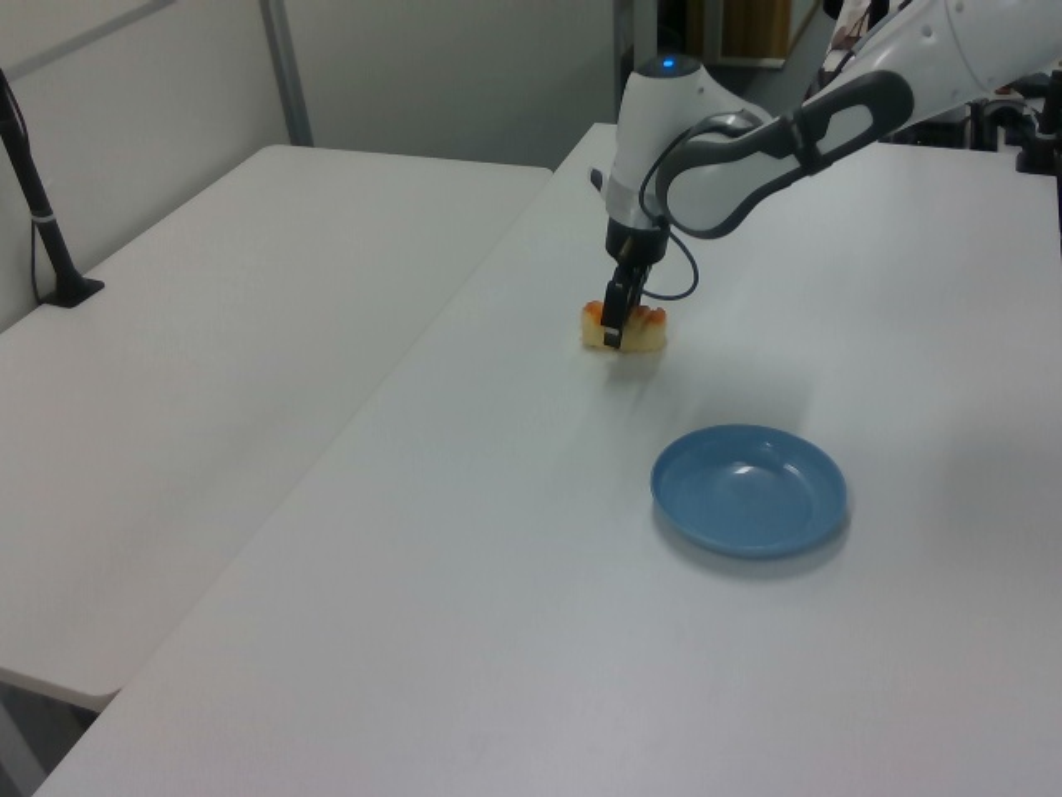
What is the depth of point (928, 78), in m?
0.912
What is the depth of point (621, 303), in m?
1.196
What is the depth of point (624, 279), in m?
1.203
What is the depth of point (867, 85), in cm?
91.5
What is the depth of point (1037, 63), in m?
0.891
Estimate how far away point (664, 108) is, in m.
1.063
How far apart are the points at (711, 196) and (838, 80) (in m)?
0.156
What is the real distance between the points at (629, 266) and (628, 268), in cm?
0.3
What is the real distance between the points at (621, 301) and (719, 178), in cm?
24.0
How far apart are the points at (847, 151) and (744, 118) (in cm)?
14.7
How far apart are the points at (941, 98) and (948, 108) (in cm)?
2.2
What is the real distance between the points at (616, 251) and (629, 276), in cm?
3.4
